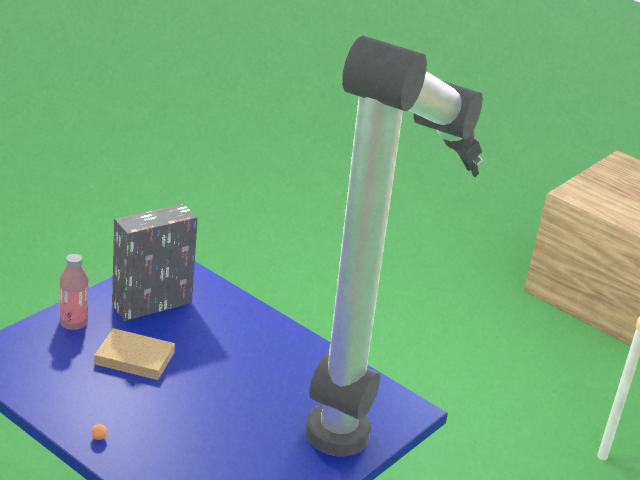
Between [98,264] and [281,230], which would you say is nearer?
[98,264]

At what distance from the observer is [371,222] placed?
1.923 metres

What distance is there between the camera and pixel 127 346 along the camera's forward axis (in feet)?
7.695

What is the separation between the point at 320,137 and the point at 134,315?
2.356 m

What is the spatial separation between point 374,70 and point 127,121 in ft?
9.854

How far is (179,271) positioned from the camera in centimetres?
246.7

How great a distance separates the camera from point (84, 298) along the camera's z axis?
238.5 cm

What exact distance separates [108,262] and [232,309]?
1.388 meters

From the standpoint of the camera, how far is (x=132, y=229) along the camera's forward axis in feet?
7.732

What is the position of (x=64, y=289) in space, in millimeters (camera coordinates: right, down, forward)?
(-497, 96, 2363)

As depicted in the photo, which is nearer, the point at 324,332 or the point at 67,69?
the point at 324,332

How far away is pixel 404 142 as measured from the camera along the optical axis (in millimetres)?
4762

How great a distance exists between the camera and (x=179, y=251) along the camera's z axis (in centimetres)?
243.9

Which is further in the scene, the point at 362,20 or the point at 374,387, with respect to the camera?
the point at 362,20

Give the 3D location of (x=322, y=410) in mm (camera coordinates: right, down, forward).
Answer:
(5, 308, 2192)

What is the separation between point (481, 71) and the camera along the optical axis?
17.849 ft

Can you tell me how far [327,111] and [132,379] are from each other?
276.1 centimetres
